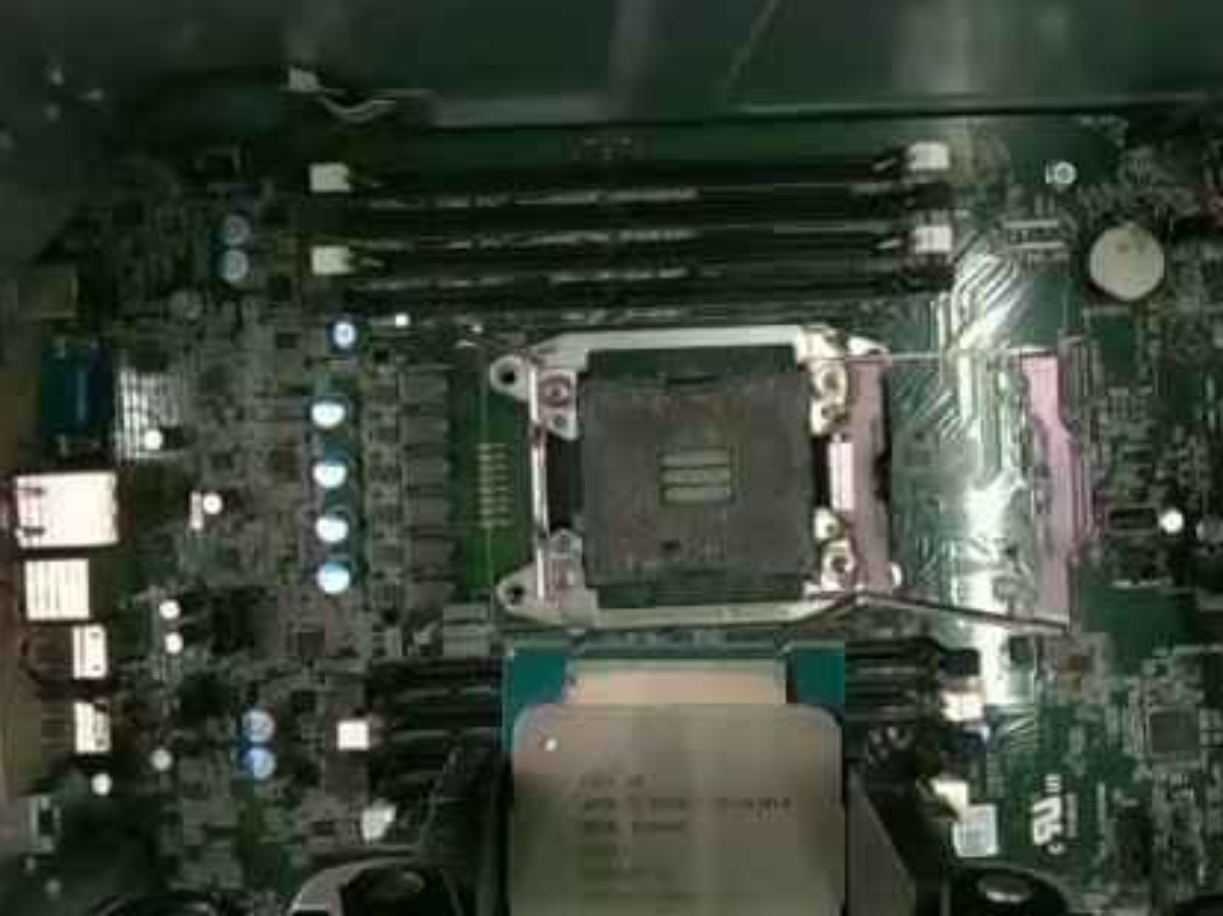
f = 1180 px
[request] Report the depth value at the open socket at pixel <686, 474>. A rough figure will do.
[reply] The depth is 30 cm.
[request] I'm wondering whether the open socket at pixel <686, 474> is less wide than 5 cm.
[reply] Nope.
